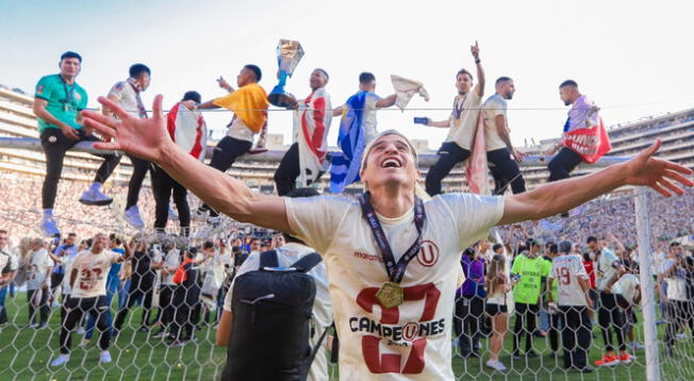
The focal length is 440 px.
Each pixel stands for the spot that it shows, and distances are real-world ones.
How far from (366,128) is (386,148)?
2.88 metres

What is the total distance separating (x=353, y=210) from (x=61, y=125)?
3880mm

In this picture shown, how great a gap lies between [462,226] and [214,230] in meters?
3.38

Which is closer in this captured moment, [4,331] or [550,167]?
[550,167]

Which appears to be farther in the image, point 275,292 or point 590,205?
point 590,205

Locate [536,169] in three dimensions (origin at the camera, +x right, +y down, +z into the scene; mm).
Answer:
(2719, -297, 6367)

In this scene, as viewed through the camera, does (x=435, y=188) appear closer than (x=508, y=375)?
Yes

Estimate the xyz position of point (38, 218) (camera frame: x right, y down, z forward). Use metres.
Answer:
(-3.05, 0.28, 4.41)

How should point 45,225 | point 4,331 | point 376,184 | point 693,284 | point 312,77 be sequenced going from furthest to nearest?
point 4,331
point 693,284
point 312,77
point 45,225
point 376,184

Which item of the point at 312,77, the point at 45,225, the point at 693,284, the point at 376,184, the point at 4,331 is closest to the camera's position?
the point at 376,184

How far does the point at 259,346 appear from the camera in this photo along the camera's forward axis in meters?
1.95

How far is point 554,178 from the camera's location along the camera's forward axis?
472 cm

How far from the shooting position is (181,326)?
6355 mm

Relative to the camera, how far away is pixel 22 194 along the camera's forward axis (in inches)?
470

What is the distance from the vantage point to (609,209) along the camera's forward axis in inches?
194

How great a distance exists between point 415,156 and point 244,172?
16.5 feet

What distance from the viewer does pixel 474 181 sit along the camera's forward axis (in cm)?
465

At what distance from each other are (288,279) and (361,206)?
0.51m

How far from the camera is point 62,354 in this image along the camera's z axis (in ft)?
19.5

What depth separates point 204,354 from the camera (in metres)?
6.62

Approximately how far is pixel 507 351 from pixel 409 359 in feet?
19.0

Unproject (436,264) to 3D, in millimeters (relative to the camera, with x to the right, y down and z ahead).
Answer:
(352, 290, 1742)

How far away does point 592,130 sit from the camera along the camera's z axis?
4.68 metres
